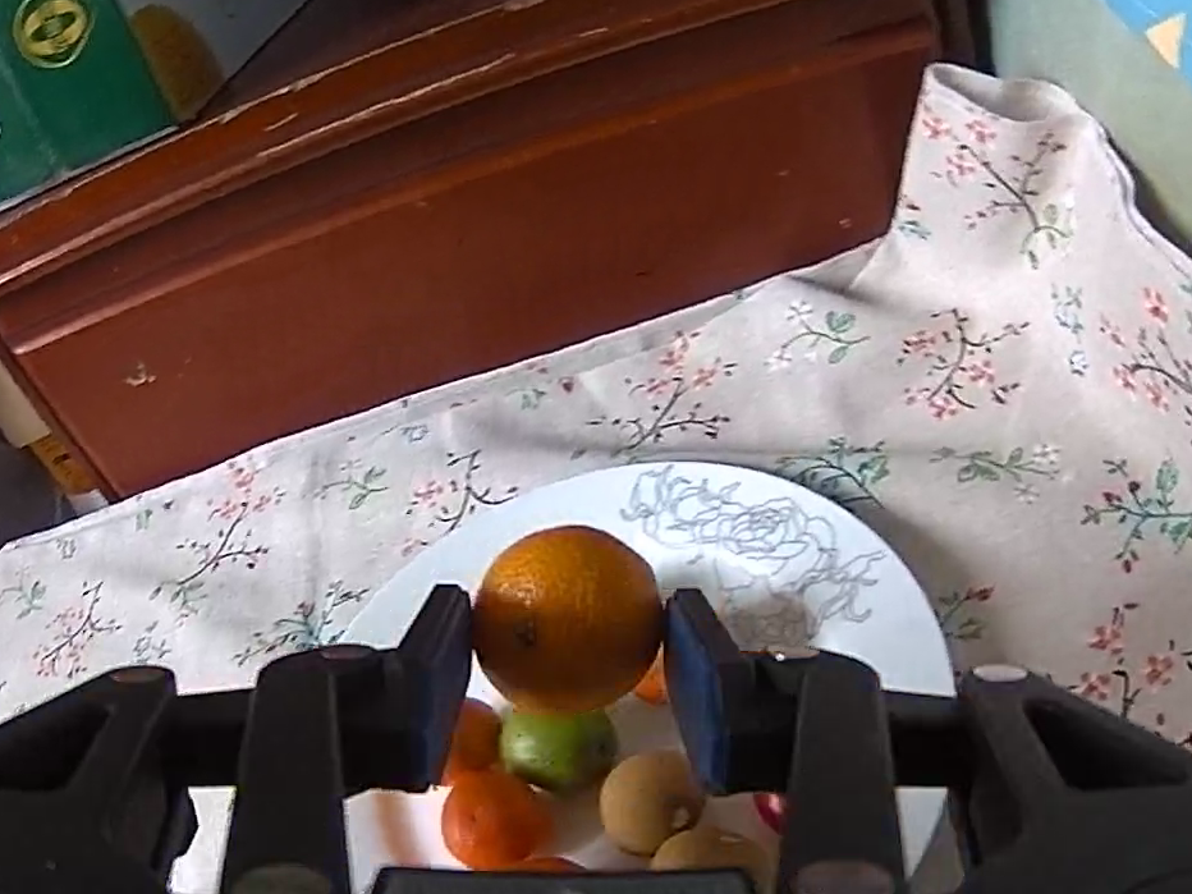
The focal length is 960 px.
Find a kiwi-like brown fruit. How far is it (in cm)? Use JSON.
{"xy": [649, 803], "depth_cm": 22.8}
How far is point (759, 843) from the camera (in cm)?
22.1
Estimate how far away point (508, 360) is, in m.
0.414
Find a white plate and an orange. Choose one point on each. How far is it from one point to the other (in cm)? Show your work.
White plate: at (798, 578), depth ≈ 28.6 cm
Orange: at (571, 619), depth ≈ 13.6 cm
Gap across the image ≈ 7.7 cm
Depth gap = 28.6 − 13.6 = 15.0 cm
Straight-line distance = √(gap across the image² + depth gap²) = √(7.7² + 15.0²) = 16.9 cm
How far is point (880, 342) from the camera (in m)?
0.351
